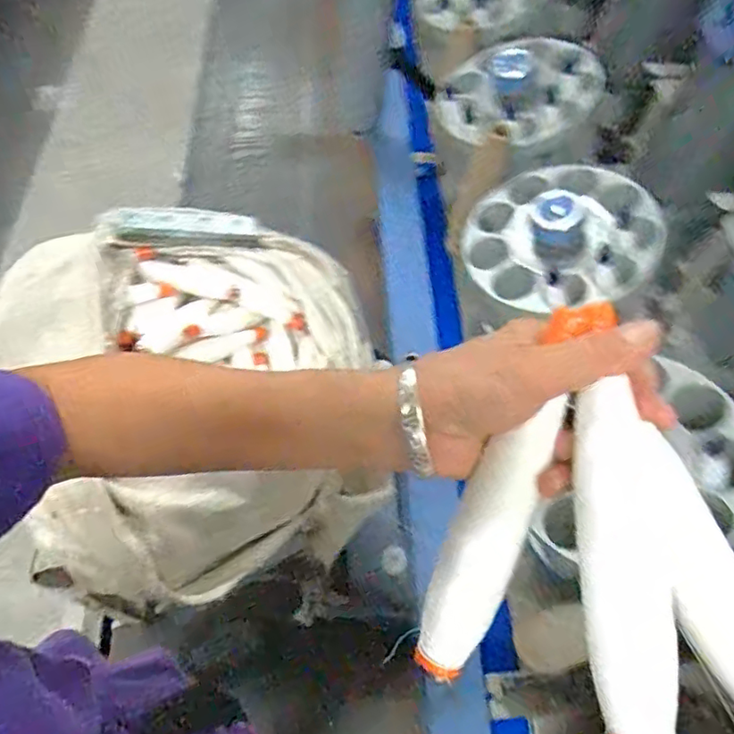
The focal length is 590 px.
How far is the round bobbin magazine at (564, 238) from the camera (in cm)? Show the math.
Opposite edges: (460, 241), (666, 241)
Actual size ≈ 27.3 cm
Size in the image = 666 − 460 = 206 px
Distance = focal length × actual size / size in the image = 590 × 27.3 / 206 = 78.2 cm
